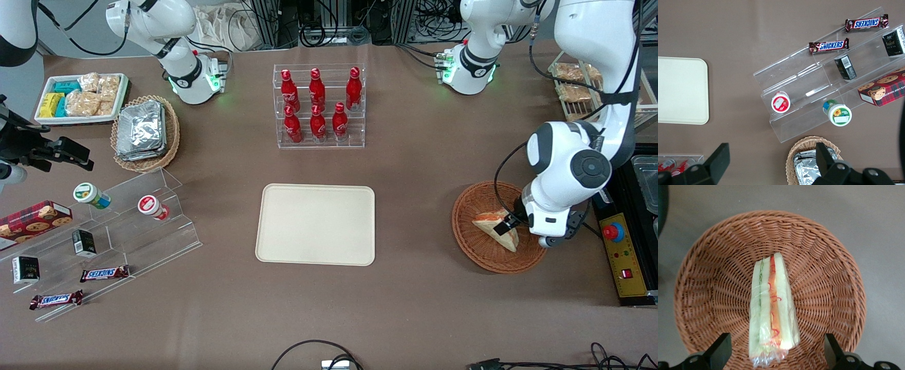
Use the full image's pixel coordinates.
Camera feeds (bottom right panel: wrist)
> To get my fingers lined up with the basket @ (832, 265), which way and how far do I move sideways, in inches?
right 3.1
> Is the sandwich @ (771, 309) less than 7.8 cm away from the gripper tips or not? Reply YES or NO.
YES
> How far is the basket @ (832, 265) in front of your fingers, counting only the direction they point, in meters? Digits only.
0.103
